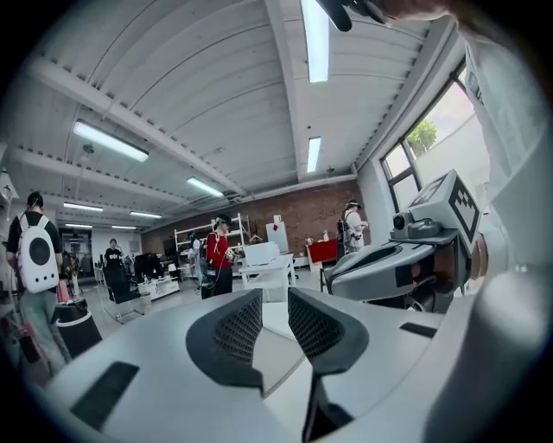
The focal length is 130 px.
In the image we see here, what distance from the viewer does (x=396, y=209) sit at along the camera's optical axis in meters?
2.570

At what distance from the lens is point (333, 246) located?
11.583 feet

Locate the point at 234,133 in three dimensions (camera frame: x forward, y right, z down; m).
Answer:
(1.941, -0.705, -1.538)

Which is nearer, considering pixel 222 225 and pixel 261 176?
pixel 222 225

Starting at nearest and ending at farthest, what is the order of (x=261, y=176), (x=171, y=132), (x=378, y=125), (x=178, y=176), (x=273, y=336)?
(x=273, y=336) → (x=171, y=132) → (x=378, y=125) → (x=178, y=176) → (x=261, y=176)

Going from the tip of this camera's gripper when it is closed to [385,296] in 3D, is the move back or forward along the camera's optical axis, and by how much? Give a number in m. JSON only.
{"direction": "back", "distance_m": 0.025}

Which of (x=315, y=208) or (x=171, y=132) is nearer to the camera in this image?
(x=171, y=132)

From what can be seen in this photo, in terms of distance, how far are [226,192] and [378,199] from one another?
462.1cm

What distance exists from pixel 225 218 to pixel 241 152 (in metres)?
1.646

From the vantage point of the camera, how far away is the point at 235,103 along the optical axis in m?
1.375

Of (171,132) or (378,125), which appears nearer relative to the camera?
(171,132)

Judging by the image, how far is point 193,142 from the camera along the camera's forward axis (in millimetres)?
1865

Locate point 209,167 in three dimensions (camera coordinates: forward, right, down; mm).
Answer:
(2641, -1490, -1256)

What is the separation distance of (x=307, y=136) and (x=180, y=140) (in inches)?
92.14

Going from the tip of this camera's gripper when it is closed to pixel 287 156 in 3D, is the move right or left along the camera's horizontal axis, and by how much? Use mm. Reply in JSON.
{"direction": "right", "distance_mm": 269}

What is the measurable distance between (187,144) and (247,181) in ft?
6.866

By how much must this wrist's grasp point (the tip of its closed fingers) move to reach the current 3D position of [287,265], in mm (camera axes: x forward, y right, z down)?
(1408, 131, 452)

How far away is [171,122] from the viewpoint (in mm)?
1319

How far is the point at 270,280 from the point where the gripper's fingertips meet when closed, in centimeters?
160.3

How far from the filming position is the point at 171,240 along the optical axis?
4.642 metres

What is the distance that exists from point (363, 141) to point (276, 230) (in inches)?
127.53

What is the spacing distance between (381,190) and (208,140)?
156.45 inches

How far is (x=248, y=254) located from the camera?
1.643m

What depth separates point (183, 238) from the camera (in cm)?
465.3

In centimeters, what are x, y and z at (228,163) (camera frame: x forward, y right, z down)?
(278.9, -109.2, -137.1)

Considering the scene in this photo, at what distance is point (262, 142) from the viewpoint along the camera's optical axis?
7.550ft

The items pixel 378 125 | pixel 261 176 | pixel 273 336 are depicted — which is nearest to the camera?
pixel 273 336
